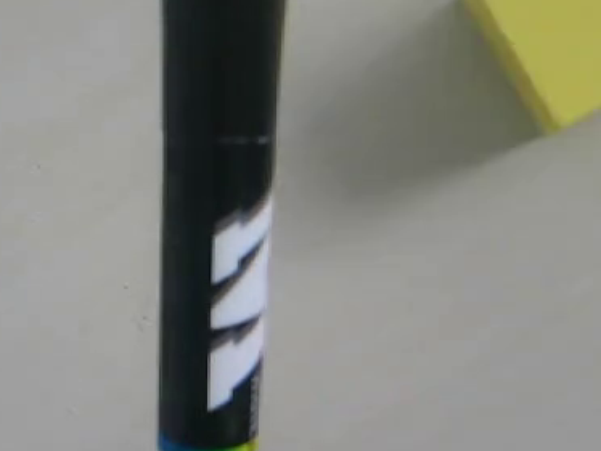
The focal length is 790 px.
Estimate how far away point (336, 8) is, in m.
0.296
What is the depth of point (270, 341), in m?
0.328
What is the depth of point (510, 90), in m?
0.282
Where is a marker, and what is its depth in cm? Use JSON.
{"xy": [224, 12], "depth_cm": 9.1}
